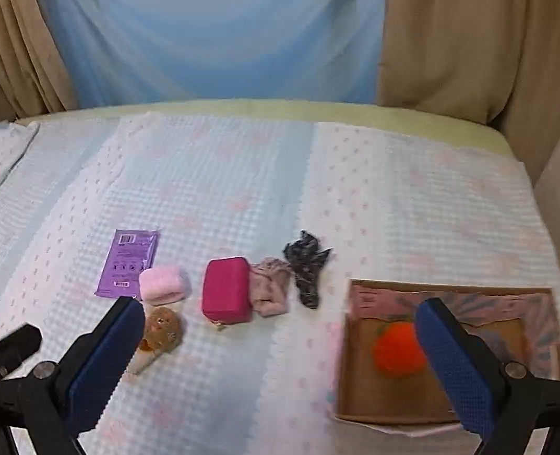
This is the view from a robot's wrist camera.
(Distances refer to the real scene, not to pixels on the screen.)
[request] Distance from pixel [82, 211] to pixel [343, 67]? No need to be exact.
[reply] As the crow flies, pixel [343, 67] to pixel [82, 211] is 840 millimeters.
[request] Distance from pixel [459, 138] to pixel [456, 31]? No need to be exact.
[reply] As the crow flies, pixel [456, 31] to pixel [459, 138] is 264 millimeters.
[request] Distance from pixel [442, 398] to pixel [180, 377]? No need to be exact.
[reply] As the crow flies, pixel [180, 377] to pixel [442, 398] is 361 millimeters.
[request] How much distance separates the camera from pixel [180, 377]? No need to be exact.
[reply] The estimated depth of pixel [180, 377] from the camera is 404 millimeters.
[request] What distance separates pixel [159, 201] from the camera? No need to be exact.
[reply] The photo places pixel [159, 201] at a depth of 614 millimeters.
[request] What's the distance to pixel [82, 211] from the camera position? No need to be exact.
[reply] In camera coordinates, pixel [82, 211] has a depth of 614 millimeters.
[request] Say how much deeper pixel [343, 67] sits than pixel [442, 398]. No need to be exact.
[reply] The depth of pixel [343, 67] exceeds that of pixel [442, 398] by 556 millimeters.
